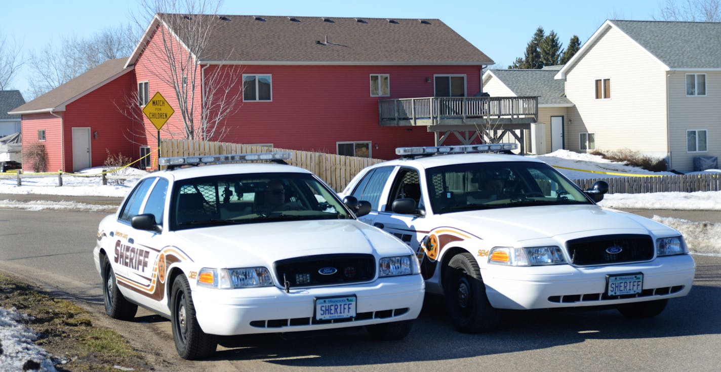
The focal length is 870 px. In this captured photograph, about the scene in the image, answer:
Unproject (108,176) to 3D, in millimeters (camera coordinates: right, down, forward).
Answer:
(-10712, -409, 36812)

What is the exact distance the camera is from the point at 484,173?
355 inches

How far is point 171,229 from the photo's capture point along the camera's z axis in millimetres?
7504

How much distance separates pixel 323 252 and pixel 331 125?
3191cm

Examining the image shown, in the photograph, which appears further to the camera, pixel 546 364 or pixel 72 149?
pixel 72 149

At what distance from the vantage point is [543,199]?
8875 mm

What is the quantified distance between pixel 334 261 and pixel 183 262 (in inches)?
47.8

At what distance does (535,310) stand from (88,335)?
4335 millimetres

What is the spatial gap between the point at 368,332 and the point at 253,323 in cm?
151

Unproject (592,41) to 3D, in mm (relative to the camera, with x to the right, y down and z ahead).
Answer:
(12160, -7585, 45344)

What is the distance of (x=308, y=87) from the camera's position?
3788 cm

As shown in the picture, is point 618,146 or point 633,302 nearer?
point 633,302

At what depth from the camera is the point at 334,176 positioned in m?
29.6

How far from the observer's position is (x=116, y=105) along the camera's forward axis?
40.9 metres

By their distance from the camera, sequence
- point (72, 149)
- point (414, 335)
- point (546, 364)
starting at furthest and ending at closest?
point (72, 149), point (414, 335), point (546, 364)

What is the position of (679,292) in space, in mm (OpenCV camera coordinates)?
(2783, 933, 7559)

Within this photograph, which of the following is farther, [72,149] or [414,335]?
[72,149]

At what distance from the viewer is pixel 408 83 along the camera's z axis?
3959 cm

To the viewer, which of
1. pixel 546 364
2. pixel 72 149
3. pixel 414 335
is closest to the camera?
pixel 546 364

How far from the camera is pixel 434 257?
324 inches

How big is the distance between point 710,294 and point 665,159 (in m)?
33.7

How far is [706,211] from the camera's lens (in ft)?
65.5

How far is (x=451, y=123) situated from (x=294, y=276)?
30.9 m
